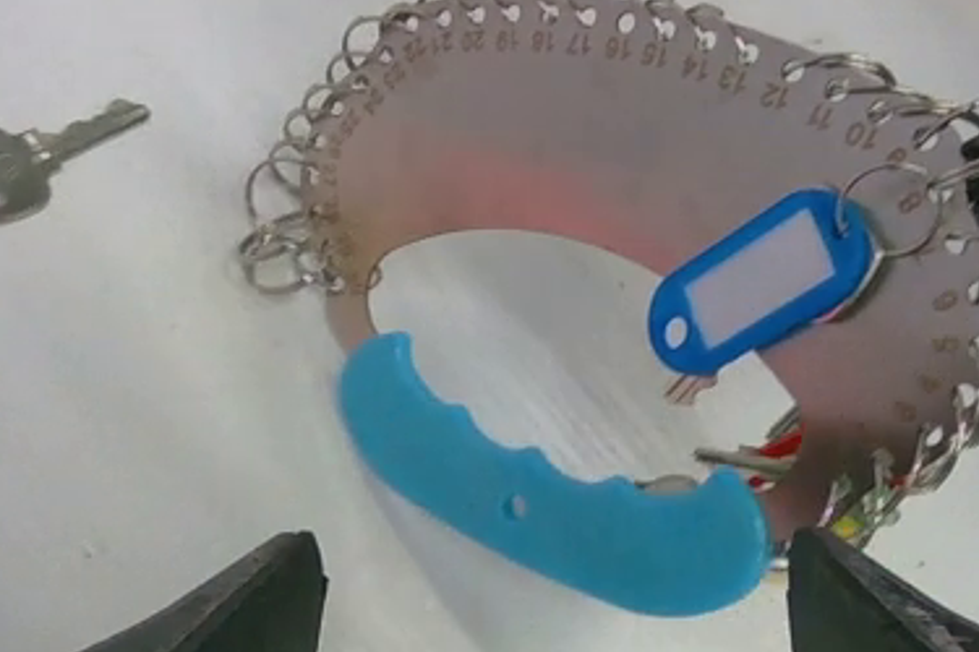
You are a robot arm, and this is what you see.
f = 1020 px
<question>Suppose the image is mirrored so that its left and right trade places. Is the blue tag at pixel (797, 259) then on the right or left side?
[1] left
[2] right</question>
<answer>[1] left</answer>
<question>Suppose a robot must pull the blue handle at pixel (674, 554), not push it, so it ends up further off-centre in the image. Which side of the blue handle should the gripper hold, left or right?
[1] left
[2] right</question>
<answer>[2] right</answer>
